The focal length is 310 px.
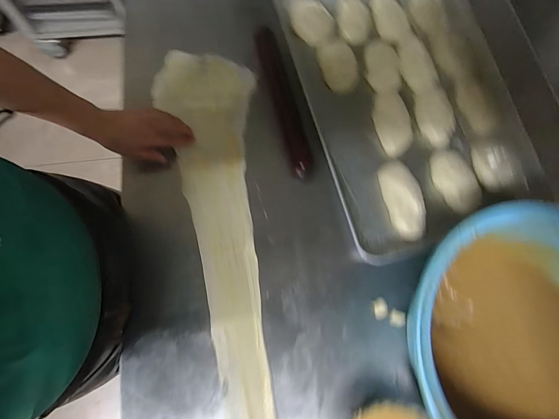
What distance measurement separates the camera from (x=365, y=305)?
1.640 ft

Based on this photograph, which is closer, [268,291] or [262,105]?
[268,291]

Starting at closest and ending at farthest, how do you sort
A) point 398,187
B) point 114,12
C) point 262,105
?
point 398,187, point 262,105, point 114,12

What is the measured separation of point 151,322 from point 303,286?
244 mm

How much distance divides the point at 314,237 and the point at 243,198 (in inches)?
5.63

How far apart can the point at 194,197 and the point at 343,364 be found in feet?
1.202

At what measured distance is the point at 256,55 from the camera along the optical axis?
61.3 centimetres

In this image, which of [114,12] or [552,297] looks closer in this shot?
[552,297]

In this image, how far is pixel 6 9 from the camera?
55.38 inches

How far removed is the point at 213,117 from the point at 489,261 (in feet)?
1.810

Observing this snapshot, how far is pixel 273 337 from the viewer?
1.570ft

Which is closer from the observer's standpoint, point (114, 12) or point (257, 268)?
point (257, 268)

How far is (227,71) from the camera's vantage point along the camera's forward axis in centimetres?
61.1

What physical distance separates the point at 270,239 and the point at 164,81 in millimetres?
375

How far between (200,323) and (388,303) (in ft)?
0.993

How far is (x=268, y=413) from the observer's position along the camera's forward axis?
0.449m

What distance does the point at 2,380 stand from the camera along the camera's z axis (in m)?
0.195

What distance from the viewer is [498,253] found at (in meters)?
0.507

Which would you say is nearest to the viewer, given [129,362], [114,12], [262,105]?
[129,362]

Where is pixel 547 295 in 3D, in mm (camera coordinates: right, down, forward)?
(420, 134, 480)

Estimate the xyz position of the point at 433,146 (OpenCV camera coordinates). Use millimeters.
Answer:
(296, -121, 590)

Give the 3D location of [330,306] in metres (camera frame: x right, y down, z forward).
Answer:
(0.084, 0.157, 0.499)

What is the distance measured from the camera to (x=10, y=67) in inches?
14.05
